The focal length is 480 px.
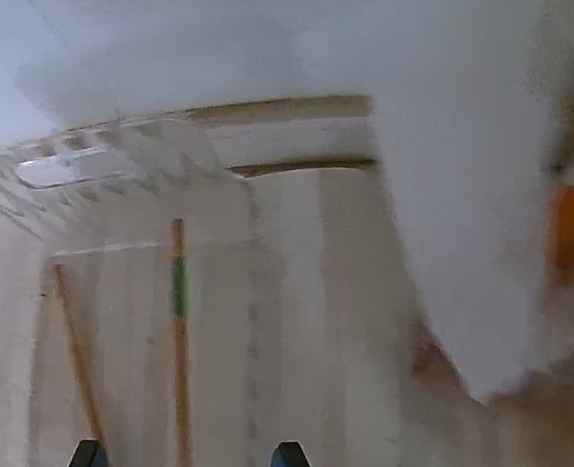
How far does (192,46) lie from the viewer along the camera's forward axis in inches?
7.84

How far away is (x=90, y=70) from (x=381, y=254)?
0.560ft

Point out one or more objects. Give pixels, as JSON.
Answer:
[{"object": "clear plastic organizer tray", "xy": [69, 164]}, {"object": "green band", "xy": [179, 286]}]

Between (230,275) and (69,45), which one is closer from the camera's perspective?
(69,45)

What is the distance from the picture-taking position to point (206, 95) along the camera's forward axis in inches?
9.12

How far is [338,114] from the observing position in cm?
24.2

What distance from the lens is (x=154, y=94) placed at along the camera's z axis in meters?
0.227

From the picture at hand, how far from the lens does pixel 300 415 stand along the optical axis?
22.2cm

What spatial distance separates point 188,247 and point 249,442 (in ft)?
0.357

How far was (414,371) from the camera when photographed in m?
0.225

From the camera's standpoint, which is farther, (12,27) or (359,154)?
(359,154)

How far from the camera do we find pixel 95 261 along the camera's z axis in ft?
0.862

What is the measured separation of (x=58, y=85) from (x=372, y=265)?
183mm

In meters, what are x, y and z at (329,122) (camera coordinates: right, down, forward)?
(0.023, -0.058, 0.246)

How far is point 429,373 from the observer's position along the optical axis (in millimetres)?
224

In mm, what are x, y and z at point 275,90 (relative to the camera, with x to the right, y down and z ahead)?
(-4, -70, 229)

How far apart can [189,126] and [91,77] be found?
5.8 centimetres
